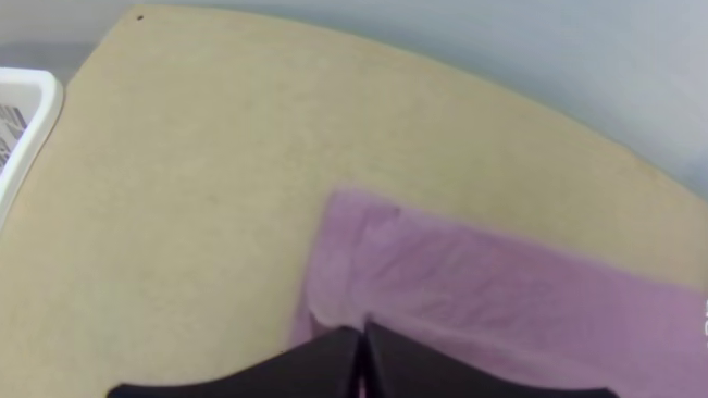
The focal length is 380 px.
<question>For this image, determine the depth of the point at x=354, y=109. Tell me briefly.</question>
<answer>Somewhere near 28.6 centimeters.</answer>
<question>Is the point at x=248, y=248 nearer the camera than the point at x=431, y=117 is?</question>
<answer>yes</answer>
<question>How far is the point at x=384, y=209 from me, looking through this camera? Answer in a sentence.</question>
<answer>The point at x=384, y=209 sits about 25.1 centimeters away.</answer>
